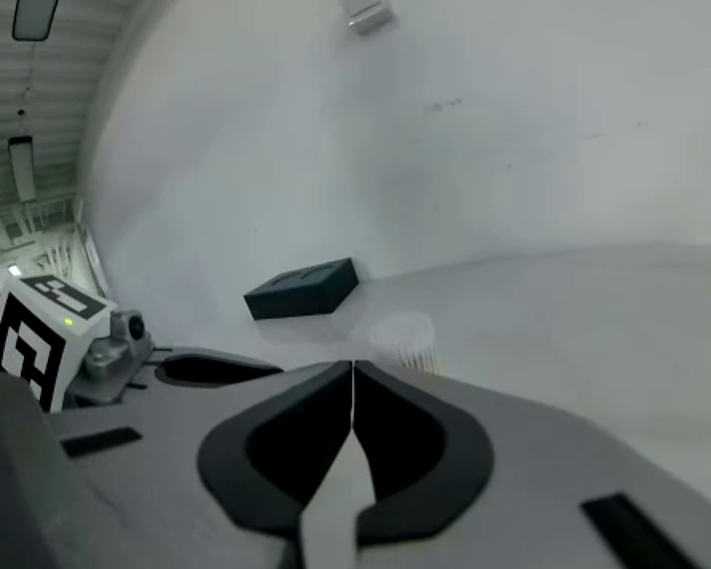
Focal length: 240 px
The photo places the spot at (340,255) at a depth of 22.5 in.
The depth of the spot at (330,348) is 14.3 in.
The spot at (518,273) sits 14.1 in from the camera.
